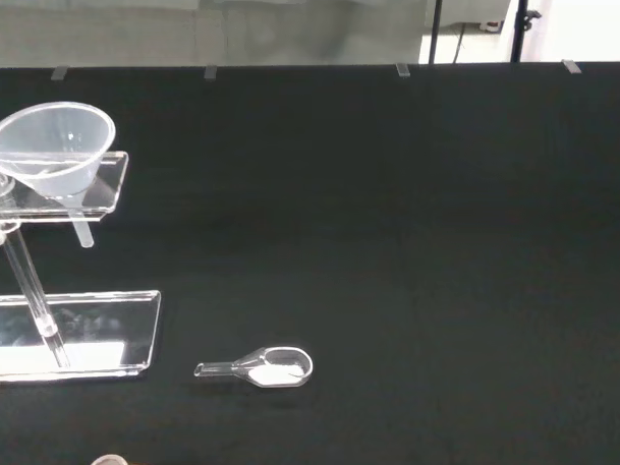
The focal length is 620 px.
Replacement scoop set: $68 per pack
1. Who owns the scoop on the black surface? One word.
Unknown
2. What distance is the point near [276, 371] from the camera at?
56.7 cm
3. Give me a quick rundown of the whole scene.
A black work surface has clear plastic labware on its left side, with a funnel held in a transparent stand and a small scoop lying nearby. The right side of the surface is empty. Behind the far edge there's a greyish backdrop, some dark poles and a bright area at the top right.
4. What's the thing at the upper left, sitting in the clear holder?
a translucent plastic funnel
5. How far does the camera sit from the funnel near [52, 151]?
49.0 cm
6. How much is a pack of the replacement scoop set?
$68
